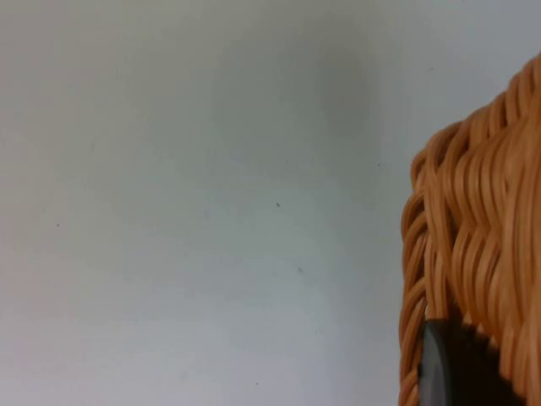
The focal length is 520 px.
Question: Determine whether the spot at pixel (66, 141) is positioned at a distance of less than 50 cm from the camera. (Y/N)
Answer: Y

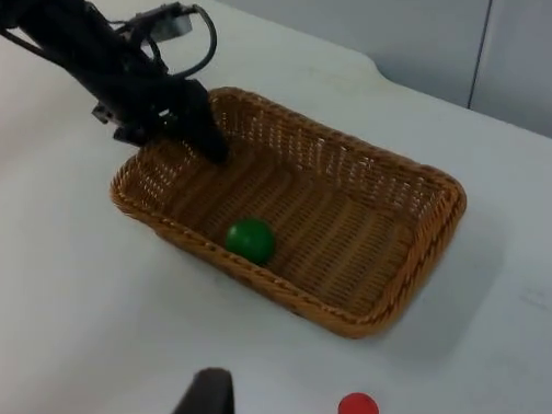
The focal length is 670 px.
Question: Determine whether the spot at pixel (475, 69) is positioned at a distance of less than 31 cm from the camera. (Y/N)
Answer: N

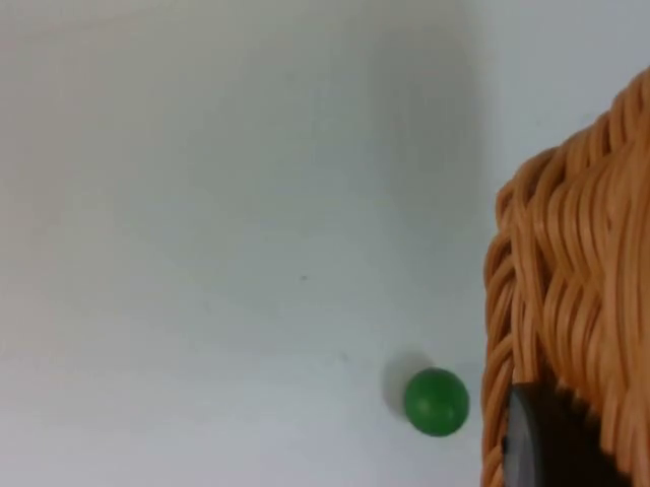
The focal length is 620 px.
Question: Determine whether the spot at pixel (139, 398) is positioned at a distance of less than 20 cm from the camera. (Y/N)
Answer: N

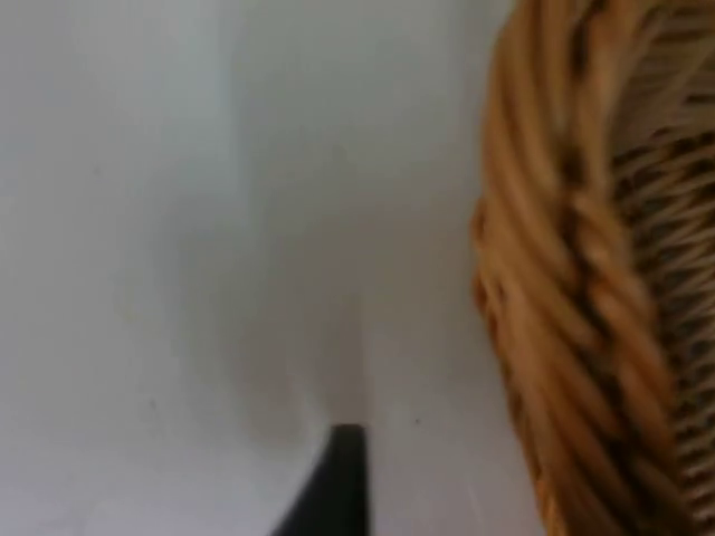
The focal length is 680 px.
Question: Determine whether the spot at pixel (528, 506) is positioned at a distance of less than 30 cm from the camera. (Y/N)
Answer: Y

